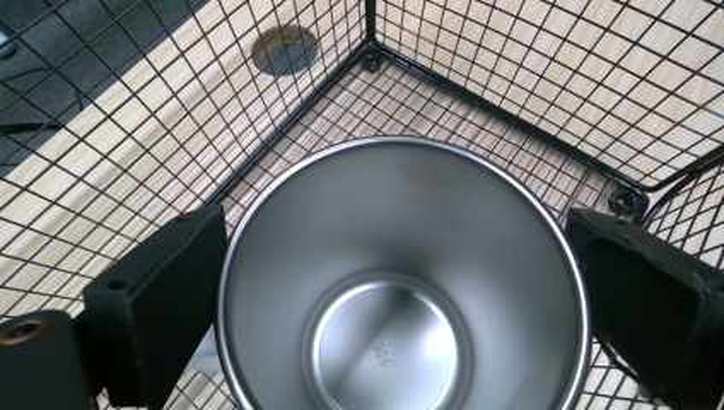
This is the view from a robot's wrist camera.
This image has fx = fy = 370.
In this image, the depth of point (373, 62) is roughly 25.8 cm.
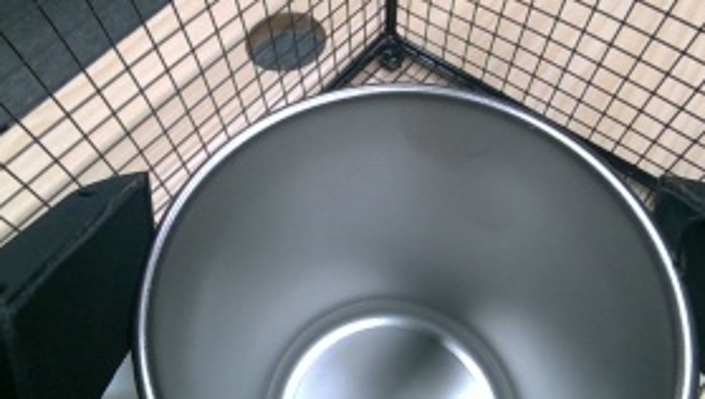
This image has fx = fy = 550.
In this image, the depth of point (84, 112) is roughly 31.5 cm.
